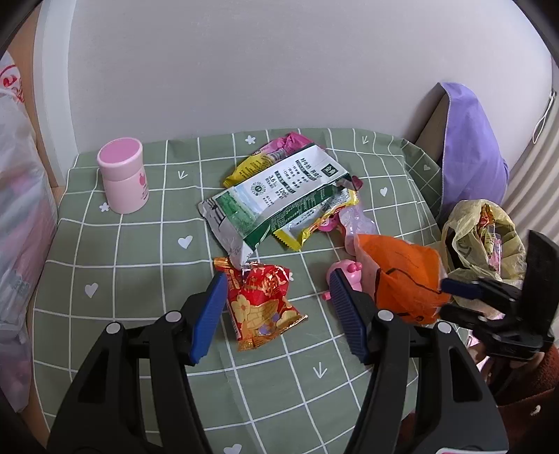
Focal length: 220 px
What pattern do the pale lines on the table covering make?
a grid of checks

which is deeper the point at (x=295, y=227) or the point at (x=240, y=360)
The point at (x=295, y=227), I'd say.

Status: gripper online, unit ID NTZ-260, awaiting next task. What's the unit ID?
The unit ID is NTZ-260.

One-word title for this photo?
Wrappers

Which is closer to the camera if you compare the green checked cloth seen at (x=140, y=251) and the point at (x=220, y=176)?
The green checked cloth seen at (x=140, y=251) is closer.

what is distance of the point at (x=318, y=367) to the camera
About 159 millimetres.

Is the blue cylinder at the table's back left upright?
Yes, but it's pink, not blue

